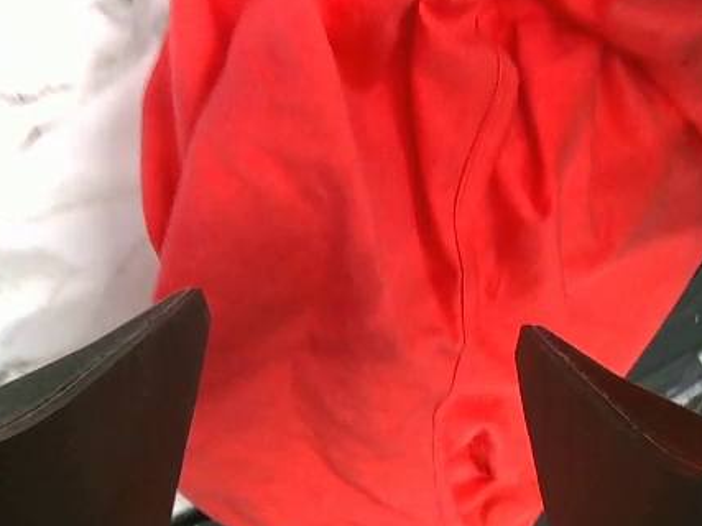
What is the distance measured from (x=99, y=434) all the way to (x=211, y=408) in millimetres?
107

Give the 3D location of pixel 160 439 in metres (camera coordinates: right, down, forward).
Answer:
(-0.035, 0.033, 0.122)

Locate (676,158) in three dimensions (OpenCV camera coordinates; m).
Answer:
(0.127, -0.041, 0.244)

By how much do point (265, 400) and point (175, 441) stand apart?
0.257 ft

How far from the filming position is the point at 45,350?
0.703 feet

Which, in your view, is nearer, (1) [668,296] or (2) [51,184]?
(2) [51,184]

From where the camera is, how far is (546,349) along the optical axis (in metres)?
0.121

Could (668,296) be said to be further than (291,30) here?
Yes

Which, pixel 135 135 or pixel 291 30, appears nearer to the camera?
pixel 291 30

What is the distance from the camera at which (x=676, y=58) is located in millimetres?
218

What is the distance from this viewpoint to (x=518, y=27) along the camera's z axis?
20.0 cm

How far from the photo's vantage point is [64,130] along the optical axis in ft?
0.657

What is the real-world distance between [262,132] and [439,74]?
0.188 ft

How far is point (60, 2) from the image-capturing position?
0.627 ft

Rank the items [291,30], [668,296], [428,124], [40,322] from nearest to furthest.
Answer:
[291,30]
[428,124]
[40,322]
[668,296]

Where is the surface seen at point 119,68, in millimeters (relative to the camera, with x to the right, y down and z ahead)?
(-71, -60, 201)

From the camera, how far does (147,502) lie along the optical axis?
116mm

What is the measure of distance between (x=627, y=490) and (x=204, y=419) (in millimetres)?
150

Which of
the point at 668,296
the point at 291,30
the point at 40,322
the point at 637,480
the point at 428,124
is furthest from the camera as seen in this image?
the point at 668,296

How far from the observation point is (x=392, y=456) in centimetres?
22.9

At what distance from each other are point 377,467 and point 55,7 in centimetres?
18.1

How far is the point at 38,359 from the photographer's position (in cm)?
21.4

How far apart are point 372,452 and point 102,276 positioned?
4.28 inches
